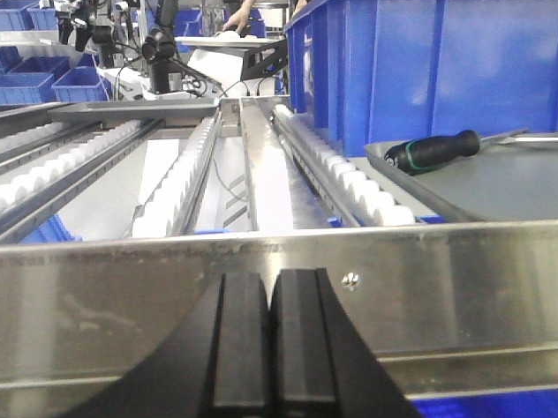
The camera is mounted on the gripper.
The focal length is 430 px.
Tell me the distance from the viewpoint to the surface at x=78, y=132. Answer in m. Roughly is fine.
0.85 metres
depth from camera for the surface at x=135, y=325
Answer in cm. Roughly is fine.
21 centimetres
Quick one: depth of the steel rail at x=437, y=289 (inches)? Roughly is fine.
9 inches
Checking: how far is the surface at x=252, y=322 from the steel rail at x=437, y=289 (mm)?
154 millimetres
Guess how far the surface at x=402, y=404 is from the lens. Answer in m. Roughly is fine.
0.07 metres
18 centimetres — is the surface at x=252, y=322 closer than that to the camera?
Yep
